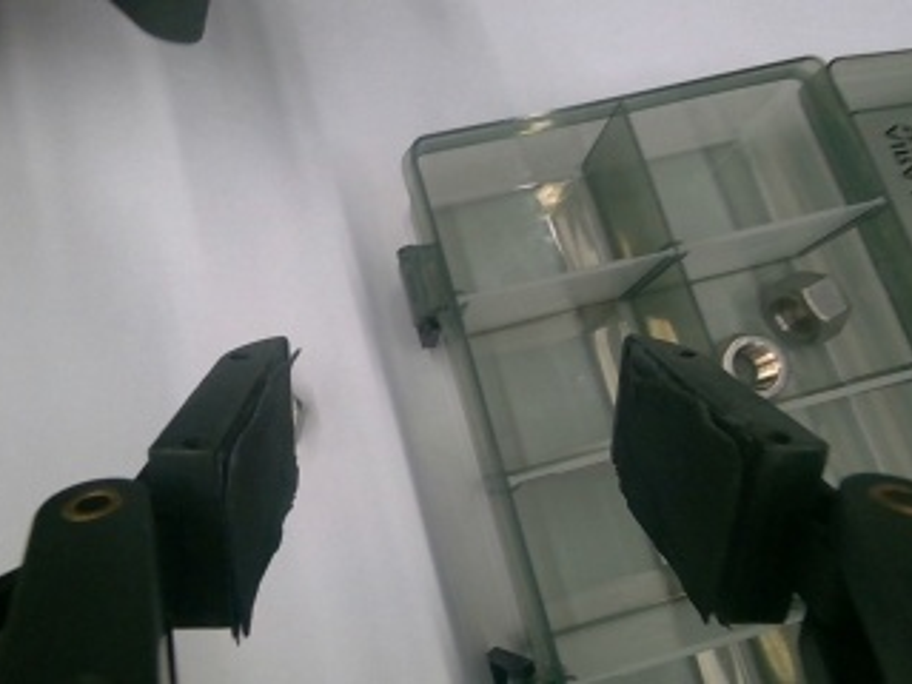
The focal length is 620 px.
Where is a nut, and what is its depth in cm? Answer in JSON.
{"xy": [807, 306], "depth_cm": 19.0}
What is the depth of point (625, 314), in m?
0.208
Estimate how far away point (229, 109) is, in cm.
22.4
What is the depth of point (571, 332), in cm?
20.7
